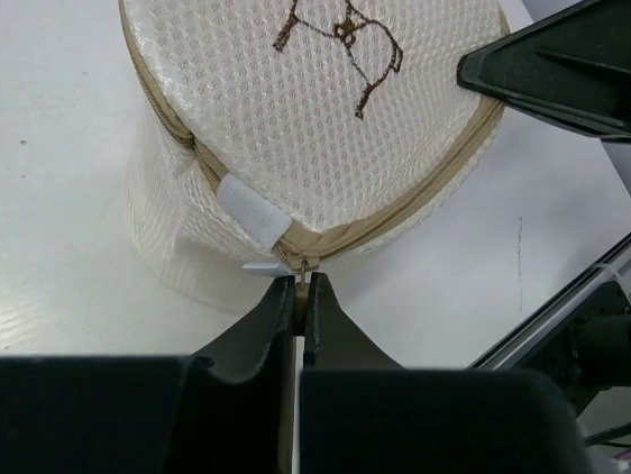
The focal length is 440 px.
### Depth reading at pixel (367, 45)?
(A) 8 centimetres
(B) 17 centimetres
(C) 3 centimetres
(B) 17 centimetres

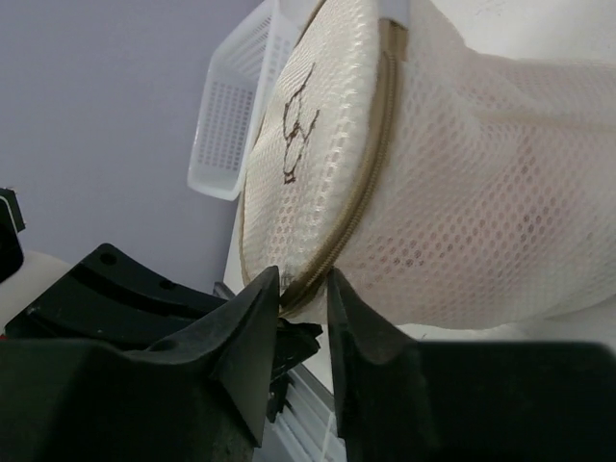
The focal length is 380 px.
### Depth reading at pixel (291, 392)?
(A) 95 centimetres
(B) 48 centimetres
(B) 48 centimetres

